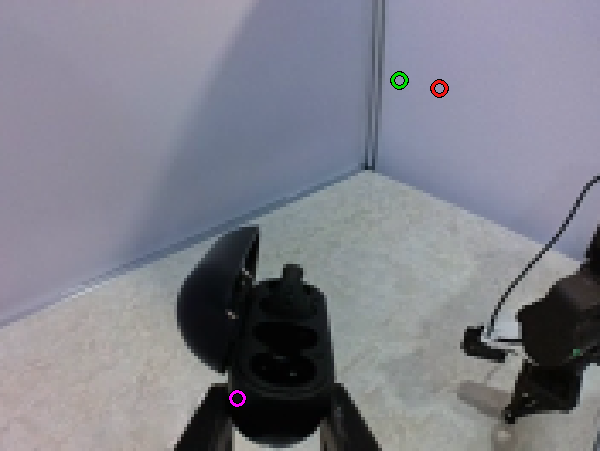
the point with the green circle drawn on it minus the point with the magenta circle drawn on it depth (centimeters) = 82.9
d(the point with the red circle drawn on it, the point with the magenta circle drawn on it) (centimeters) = 90.3
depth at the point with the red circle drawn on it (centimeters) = 83.5
